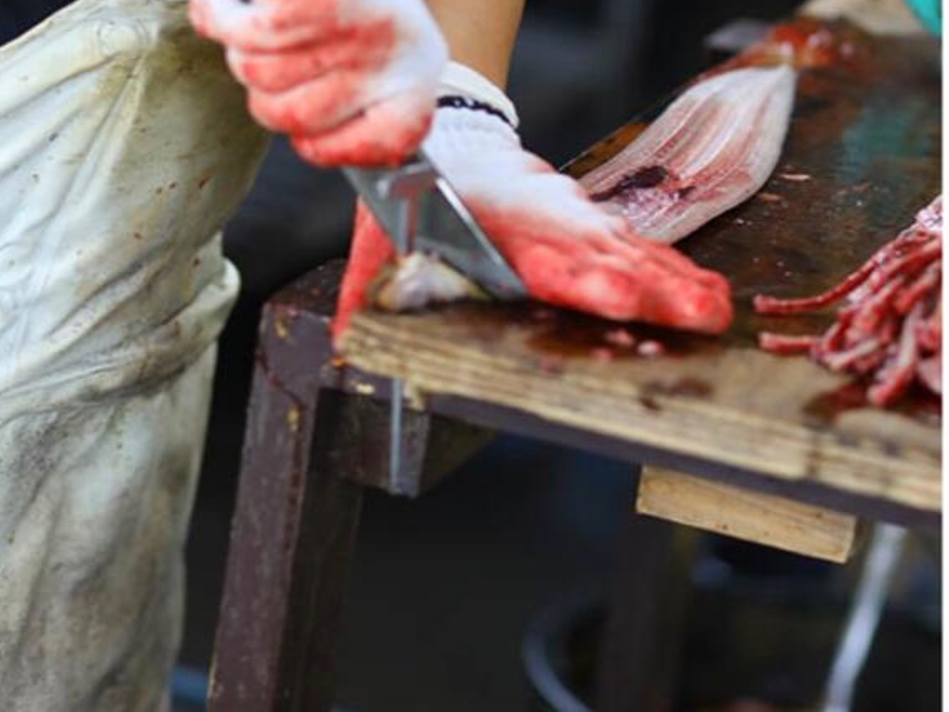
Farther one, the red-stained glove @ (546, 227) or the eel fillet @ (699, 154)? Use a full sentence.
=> Between the red-stained glove @ (546, 227) and the eel fillet @ (699, 154), the object deeper in the scene is the eel fillet.
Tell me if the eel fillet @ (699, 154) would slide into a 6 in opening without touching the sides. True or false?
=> true
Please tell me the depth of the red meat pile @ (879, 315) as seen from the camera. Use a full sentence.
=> The camera sees the red meat pile @ (879, 315) at a depth of 64.5 in.
